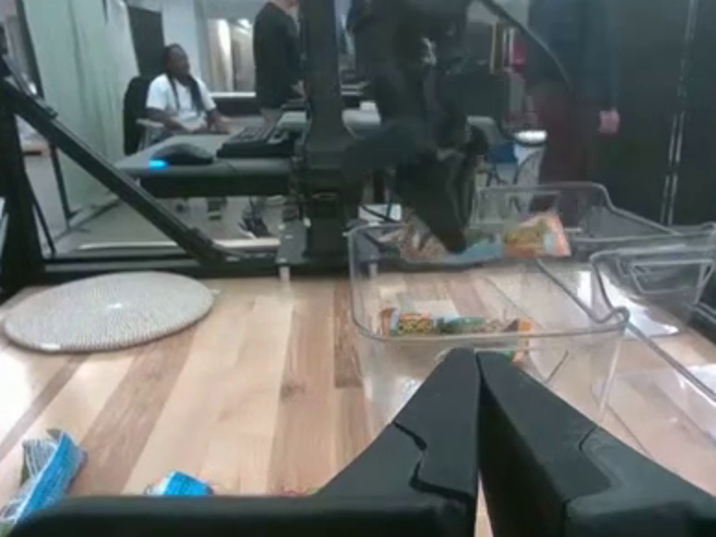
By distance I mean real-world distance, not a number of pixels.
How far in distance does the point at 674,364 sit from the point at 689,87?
11.659 feet

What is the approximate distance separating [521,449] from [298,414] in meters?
0.401

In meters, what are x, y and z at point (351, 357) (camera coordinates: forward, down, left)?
(0.543, 0.079, 0.004)

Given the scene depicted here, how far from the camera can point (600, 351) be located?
402 millimetres

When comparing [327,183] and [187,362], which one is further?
[327,183]

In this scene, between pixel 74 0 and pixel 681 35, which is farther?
pixel 74 0

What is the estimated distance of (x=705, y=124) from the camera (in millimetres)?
3396

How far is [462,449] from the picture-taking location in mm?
67

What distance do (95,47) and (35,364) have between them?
442.8cm

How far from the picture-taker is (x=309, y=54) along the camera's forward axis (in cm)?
68.9

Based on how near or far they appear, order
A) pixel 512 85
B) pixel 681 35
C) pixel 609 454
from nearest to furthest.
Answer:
pixel 609 454 < pixel 512 85 < pixel 681 35

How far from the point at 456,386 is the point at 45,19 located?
14.901 ft

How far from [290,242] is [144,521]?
0.775 meters

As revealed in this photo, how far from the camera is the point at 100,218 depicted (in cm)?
426.6

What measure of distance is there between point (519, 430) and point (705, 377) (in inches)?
19.52

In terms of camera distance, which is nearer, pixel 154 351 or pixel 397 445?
pixel 397 445

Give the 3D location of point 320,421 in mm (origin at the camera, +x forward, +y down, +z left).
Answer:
(447, 113, 27)

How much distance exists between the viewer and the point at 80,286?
0.714 m

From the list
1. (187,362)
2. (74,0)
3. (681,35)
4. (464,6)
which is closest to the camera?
(464,6)

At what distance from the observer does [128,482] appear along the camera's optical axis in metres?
0.390

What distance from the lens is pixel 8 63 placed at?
2.254 ft

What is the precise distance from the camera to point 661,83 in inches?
134.77

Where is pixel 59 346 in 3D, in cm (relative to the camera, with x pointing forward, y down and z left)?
(56.9, 7.0, 26.7)
